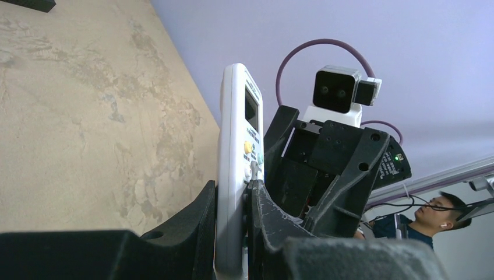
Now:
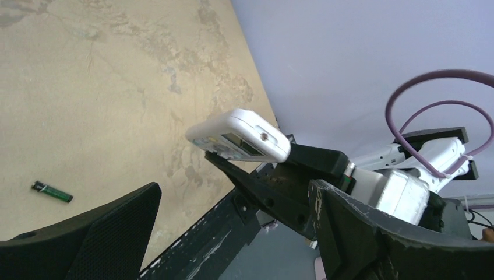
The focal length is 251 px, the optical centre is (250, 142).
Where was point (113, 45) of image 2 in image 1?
[35, 73]
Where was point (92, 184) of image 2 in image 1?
hidden
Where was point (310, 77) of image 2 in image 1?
hidden
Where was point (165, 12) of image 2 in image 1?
[96, 37]
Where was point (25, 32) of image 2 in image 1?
out of view
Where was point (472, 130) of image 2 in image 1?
[398, 125]
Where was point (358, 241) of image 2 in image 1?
on the gripper
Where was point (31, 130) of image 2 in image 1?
out of view
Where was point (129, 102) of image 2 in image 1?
[63, 136]
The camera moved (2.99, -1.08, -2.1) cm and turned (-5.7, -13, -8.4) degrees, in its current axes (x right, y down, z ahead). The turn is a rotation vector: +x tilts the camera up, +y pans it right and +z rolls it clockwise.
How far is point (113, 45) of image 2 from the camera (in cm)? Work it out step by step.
Match in image 1: (35, 73)
Lens distortion: small
Without the rotation = (35, 73) rotated by (5.7, 13, 8.4) degrees = (125, 33)
Disparity in x = 125 - 113 = 12 px
Pixels from centre = 125 - 250 = -125 px
Depth = (focal length × move right - pixels from centre × move ahead) / disparity = (251 × 2.99 - (-125) × (-2.1)) / 12 = (750.49 - 262.5) / 12 = 487.99 / 12 = 40.7 cm
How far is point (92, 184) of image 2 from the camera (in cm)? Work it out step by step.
Match in image 1: hidden, so can't triangulate
Depth ≈ 34.0 cm
